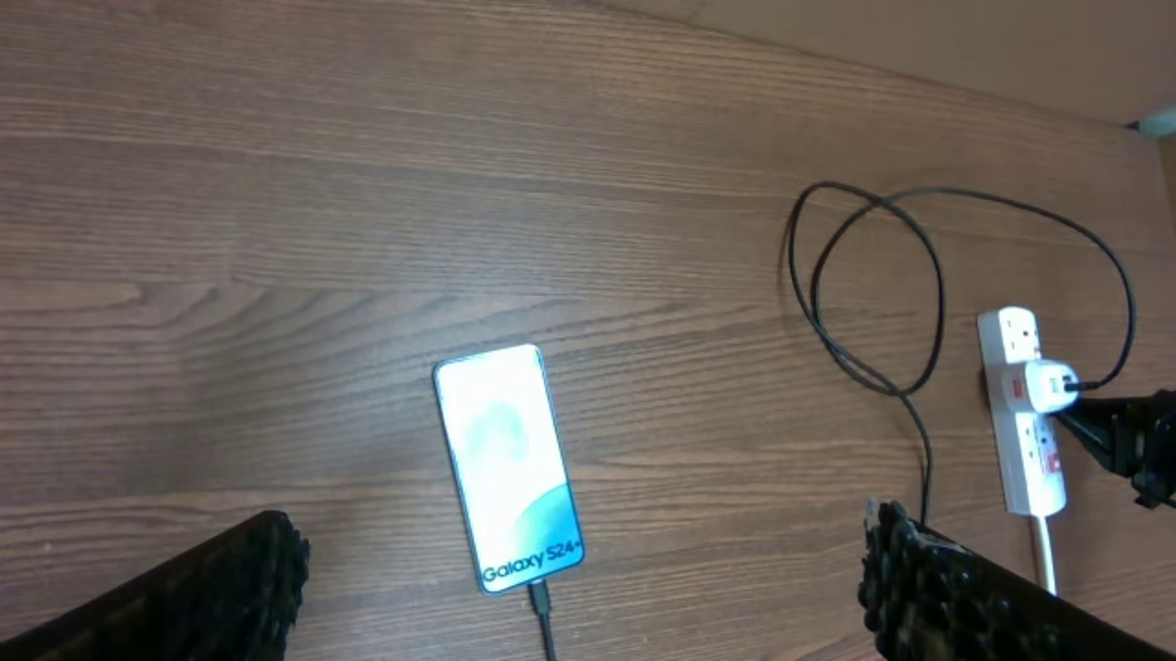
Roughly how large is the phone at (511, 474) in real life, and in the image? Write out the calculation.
Actual span ≈ 15.7 cm
Edges: (484, 354), (535, 579)
Apparent span = sqrt((535 - 484)^2 + (579 - 354)^2) = 231 px
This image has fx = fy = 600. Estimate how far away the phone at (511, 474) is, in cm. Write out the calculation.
Depth = focal length * actual span / apparent span = 600 * 15.7 / 231 = 40.8 cm
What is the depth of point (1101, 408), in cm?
55.3
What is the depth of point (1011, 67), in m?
0.64
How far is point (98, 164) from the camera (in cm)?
35.3
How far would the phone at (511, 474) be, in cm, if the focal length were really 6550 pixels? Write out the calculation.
Depth = focal length * actual span / apparent span = 6550 * 15.7 / 231 = 445.2 cm
